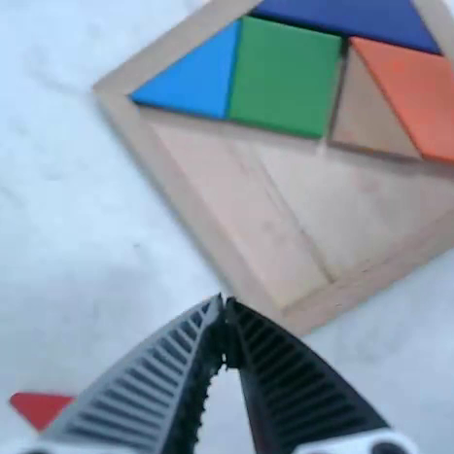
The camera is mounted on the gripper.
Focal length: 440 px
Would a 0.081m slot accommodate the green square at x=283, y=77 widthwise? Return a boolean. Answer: True
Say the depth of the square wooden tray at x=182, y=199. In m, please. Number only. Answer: 0.16
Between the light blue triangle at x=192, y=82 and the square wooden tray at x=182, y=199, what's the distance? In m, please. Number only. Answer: 0.04
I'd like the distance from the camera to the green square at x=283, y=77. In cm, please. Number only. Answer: 16
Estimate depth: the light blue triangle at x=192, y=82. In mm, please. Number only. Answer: 156
